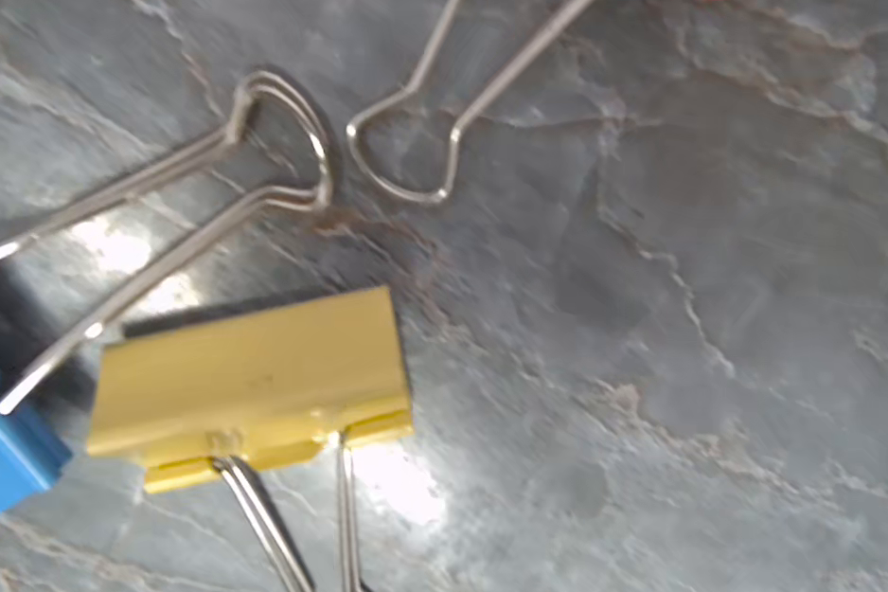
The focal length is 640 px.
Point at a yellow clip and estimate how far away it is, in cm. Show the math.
Pixel: (250, 385)
Edge pixels: (91, 426), (403, 362)
Span in pixels = √((403 - 91)² + (426 - 362)²) = 318 px
True span ≈ 5.1 cm
Depth = focal length × true span / span in pixels = 640 × 5.1 / 318 = 10.3 cm
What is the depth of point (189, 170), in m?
0.108
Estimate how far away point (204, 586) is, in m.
0.136
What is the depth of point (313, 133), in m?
0.108
